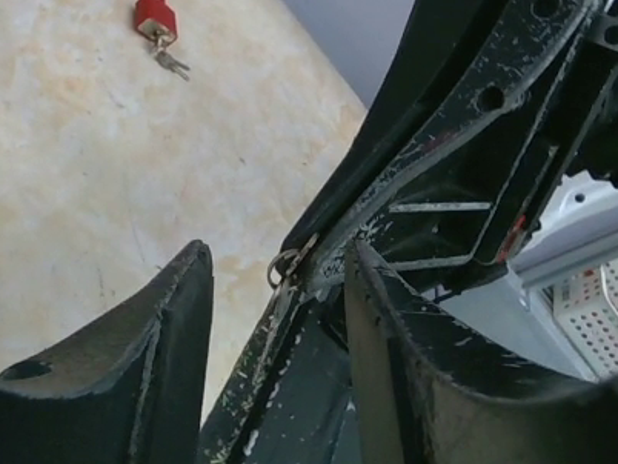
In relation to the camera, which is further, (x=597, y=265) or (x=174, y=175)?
(x=597, y=265)

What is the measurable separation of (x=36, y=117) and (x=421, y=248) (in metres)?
0.26

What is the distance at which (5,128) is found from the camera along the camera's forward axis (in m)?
0.34

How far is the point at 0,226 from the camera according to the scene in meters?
0.31

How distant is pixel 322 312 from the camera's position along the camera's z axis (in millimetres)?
490

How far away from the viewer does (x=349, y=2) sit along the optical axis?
720 millimetres

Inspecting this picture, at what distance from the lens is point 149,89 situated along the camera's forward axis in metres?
0.45

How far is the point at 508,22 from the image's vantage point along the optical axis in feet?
0.61

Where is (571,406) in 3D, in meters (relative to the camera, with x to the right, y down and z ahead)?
(0.018, 0.012, 0.043)

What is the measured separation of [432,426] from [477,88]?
14.1 cm

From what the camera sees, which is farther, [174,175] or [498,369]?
[174,175]

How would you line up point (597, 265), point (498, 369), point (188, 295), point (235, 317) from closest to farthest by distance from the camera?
point (498, 369) → point (188, 295) → point (235, 317) → point (597, 265)

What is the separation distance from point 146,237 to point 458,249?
0.751 feet

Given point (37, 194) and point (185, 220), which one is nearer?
point (37, 194)

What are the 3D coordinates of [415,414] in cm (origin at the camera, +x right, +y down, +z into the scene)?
(1.3, 2.1, 7.4)

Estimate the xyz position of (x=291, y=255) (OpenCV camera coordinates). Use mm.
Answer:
(-5, 7, 177)

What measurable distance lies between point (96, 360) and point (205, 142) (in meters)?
0.41

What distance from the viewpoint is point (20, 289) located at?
1.005 ft

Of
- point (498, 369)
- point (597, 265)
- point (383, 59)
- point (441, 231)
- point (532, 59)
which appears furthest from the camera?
point (597, 265)

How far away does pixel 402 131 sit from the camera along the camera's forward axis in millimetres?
189

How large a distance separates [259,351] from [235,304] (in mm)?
35

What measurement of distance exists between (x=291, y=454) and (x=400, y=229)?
24.6cm

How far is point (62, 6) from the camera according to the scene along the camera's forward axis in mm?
414
